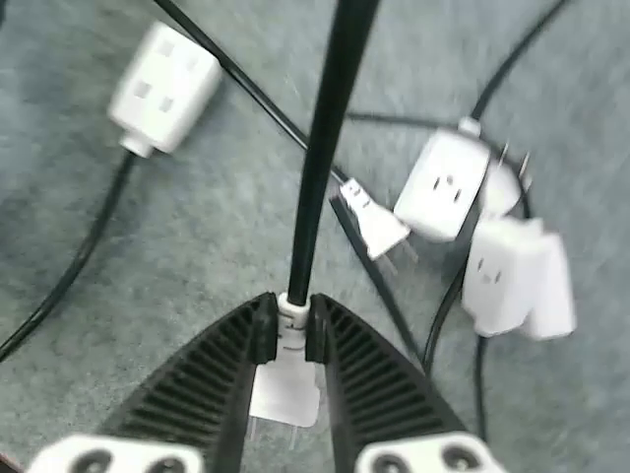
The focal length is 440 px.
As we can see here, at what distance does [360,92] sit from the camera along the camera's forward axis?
0.232 meters

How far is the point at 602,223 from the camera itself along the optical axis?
0.250 m

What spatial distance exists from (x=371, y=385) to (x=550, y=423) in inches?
8.49

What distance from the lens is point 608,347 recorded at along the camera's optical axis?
0.838ft

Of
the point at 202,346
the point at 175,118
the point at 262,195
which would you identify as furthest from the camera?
the point at 262,195

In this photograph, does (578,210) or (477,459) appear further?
(578,210)

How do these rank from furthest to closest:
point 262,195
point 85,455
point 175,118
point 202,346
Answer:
point 262,195 → point 175,118 → point 202,346 → point 85,455

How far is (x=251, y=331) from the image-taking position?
10.9 centimetres

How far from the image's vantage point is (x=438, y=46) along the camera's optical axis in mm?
234

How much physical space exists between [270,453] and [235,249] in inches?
4.43

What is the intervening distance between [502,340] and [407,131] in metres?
0.128

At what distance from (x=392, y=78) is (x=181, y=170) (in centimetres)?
11.9

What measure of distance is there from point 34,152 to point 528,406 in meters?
0.296

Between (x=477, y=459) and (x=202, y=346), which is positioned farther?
(x=202, y=346)

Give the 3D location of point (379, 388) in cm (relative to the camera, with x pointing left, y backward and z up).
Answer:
(-1.1, -9.3, -3.2)

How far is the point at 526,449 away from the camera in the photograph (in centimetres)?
25.6

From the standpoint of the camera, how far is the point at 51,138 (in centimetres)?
22.0

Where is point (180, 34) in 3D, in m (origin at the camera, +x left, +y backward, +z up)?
(0.066, -0.204, 0.092)

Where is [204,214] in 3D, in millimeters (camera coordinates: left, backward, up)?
(62, -230, 12)

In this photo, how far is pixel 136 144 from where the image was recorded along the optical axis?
209 mm

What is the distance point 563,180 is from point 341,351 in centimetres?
19.9

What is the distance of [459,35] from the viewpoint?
9.22 inches

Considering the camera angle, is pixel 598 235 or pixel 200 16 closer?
pixel 200 16
